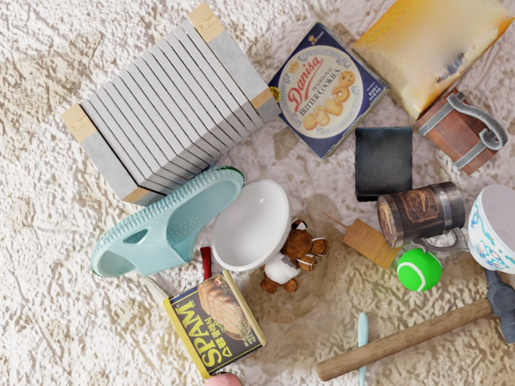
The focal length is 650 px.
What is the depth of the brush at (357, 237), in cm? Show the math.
Opposite edges: (323, 212), (394, 258)
True size parallel to the image plane: about 13.2 cm
Size in the image = sqrt((394 - 323)^2 + (258 - 212)^2) = 85 px
Distance = focal length * true size / size in the image = 650 * 13.2 / 85 = 100.9 cm
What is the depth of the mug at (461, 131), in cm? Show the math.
Opposite edges: (434, 104), (491, 157)
True size parallel to the image plane: about 11.5 cm
Size in the image = sqrt((491 - 434)^2 + (157 - 104)^2) = 78 px
Distance = focal length * true size / size in the image = 650 * 11.5 / 78 = 95.8 cm
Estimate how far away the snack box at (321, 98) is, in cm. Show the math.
Opposite edges: (355, 53), (288, 126)
True size parallel to the image plane: about 14.8 cm
Size in the image = sqrt((355 - 288)^2 + (126 - 53)^2) = 99 px
Distance = focal length * true size / size in the image = 650 * 14.8 / 99 = 97.2 cm
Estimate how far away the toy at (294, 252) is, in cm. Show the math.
Opposite edges: (304, 222), (261, 288)
True size parallel to the image plane: about 12.1 cm
Size in the image = sqrt((304 - 261)^2 + (288 - 222)^2) = 79 px
Distance = focal length * true size / size in the image = 650 * 12.1 / 79 = 99.6 cm
